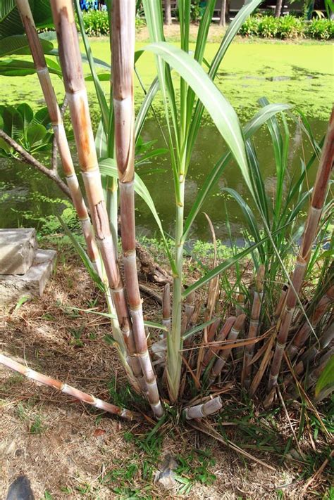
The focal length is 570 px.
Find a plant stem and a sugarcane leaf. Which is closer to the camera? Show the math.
Plant stem: pixel (177, 306), depth: about 159.9 cm
Sugarcane leaf: pixel (208, 100), depth: about 108.5 cm
Compare the depths: 108.5 < 159.9
Closer: sugarcane leaf
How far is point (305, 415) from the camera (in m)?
1.761
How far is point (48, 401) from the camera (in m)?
1.858
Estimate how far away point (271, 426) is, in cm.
177.9
